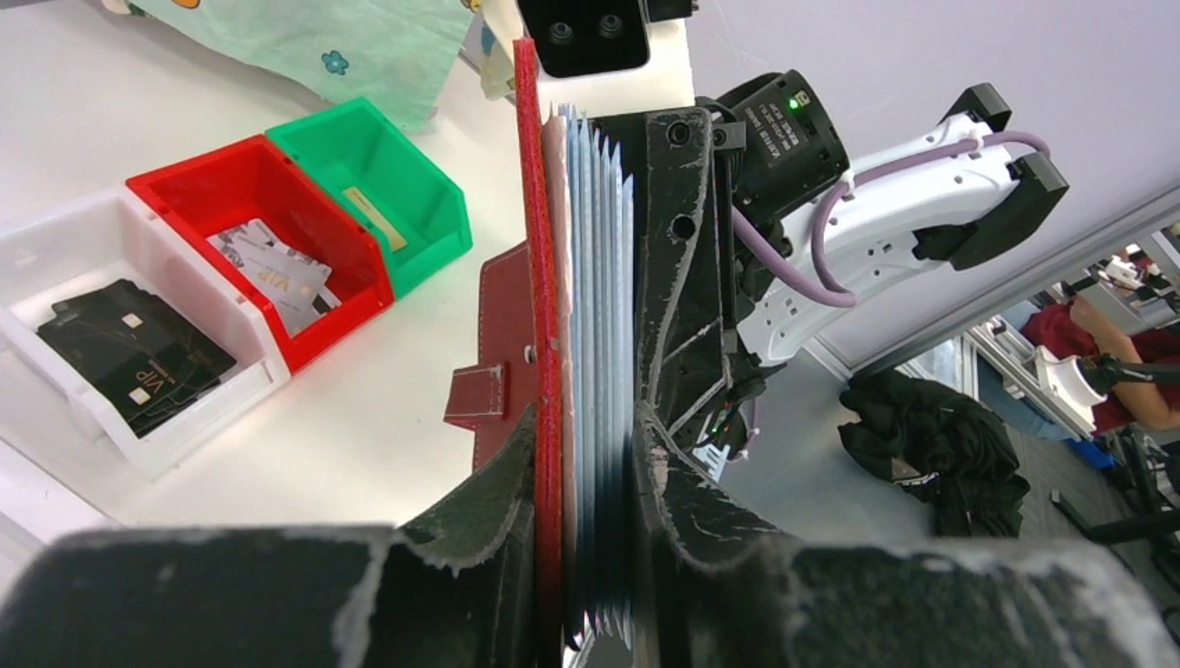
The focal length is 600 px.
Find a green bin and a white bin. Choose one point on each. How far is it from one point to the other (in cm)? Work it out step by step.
Green bin: pixel (345, 145), depth ≈ 61.8 cm
White bin: pixel (100, 242), depth ≈ 45.3 cm
Offset in the image plane ≈ 17.2 cm
Depth offset = 61.8 - 45.3 = 16.5 cm
Distance = sqrt(offset in the image plane^2 + depth offset^2) = sqrt(17.2^2 + 16.5^2) = 23.8 cm
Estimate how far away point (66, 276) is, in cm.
44.9
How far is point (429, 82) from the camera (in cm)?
59.8
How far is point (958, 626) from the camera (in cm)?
3.1
